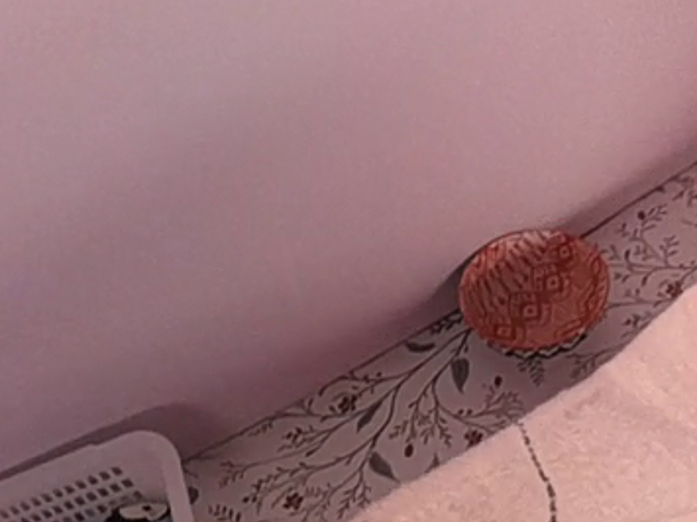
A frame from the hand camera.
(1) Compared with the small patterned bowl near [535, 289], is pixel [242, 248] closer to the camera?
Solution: Yes
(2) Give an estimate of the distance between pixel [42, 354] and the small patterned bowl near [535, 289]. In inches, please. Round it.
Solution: 15 inches
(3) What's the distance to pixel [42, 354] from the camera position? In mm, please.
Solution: 428 millimetres
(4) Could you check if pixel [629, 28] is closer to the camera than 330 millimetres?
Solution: No
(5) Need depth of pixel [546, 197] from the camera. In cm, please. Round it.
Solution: 54 centimetres
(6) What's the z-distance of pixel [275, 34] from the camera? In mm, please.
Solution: 378 millimetres
